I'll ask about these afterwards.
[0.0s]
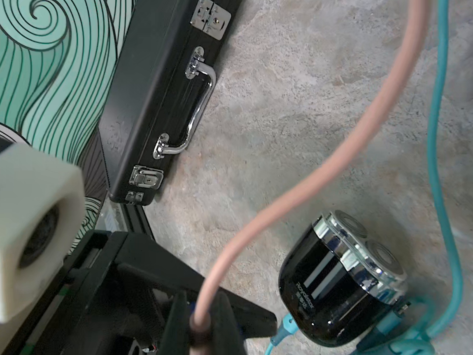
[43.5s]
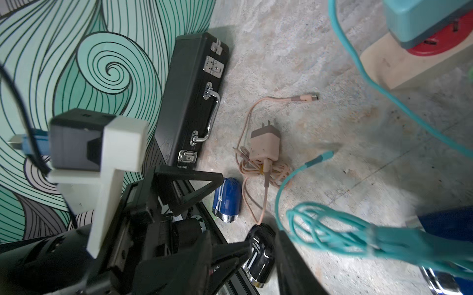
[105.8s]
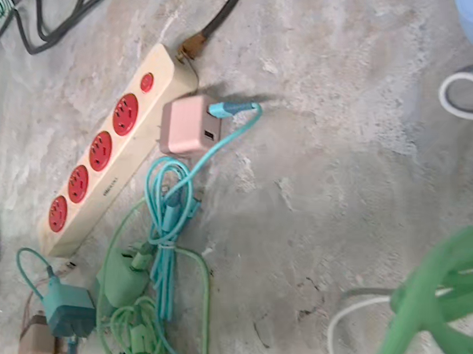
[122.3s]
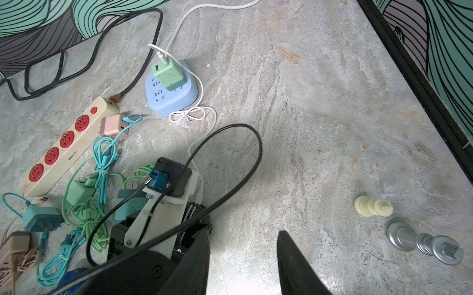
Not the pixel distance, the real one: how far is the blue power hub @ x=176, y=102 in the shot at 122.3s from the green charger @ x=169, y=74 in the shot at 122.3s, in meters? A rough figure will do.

0.05 m

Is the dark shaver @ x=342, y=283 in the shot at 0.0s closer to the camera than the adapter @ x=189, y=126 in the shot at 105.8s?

yes

